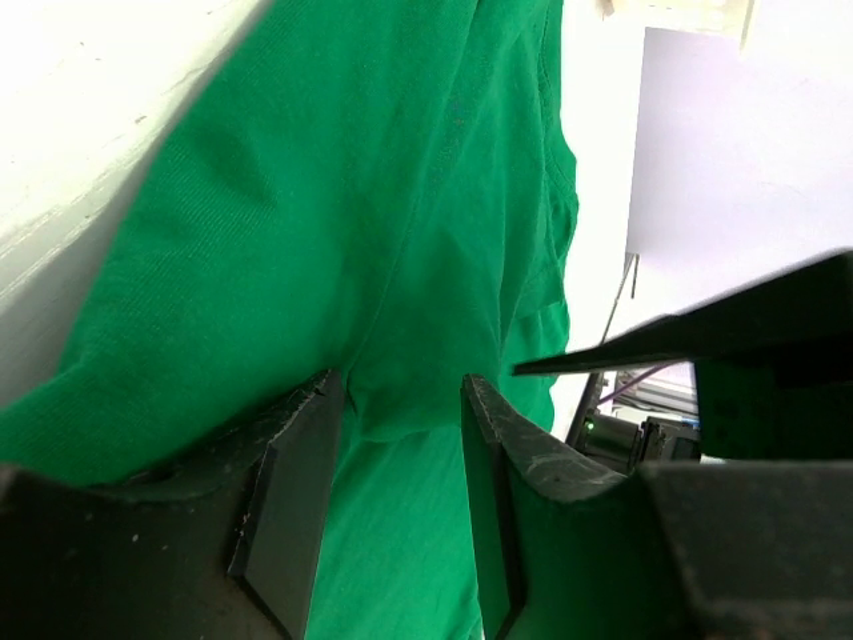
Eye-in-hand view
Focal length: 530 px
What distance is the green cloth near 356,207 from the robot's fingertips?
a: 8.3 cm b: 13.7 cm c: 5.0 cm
c

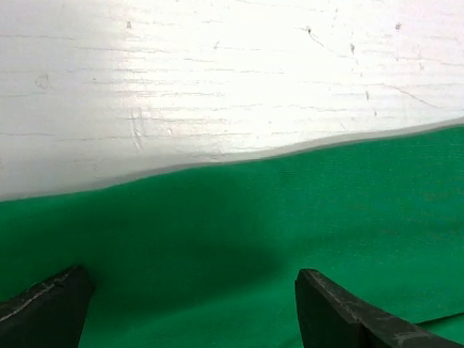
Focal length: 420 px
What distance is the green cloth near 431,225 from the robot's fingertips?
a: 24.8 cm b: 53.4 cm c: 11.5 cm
c

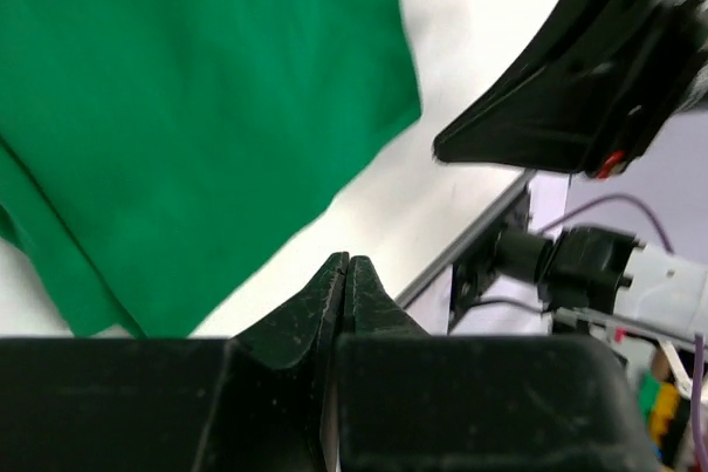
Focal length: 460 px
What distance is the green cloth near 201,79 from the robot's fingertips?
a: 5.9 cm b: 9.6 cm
b

